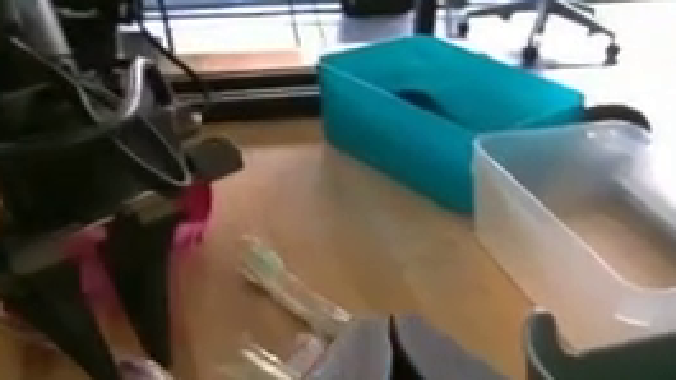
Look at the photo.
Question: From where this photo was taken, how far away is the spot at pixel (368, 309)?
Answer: 47.8 centimetres.

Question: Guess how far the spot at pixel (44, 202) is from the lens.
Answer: 36.2 centimetres.

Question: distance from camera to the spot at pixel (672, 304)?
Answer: 39.4 centimetres.

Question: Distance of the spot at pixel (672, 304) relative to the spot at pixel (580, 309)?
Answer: 5.3 centimetres.

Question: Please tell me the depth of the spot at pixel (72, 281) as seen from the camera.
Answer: 37.3 centimetres.

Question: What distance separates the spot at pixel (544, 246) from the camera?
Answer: 45.9 centimetres.

